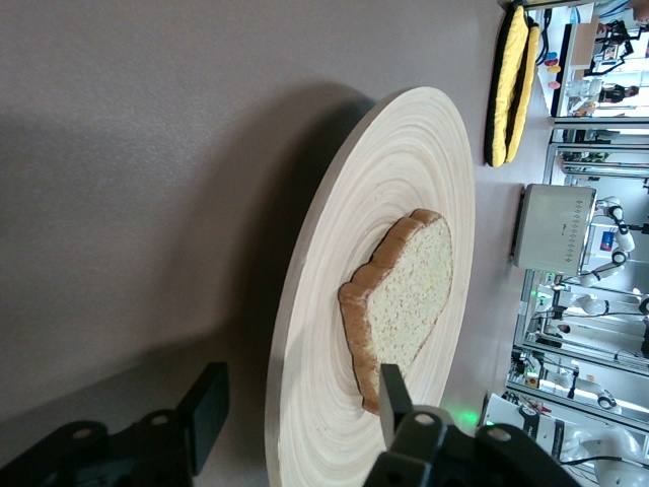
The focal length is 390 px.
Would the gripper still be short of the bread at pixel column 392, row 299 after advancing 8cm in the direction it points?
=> Yes.
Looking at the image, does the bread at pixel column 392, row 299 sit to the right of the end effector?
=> Yes.
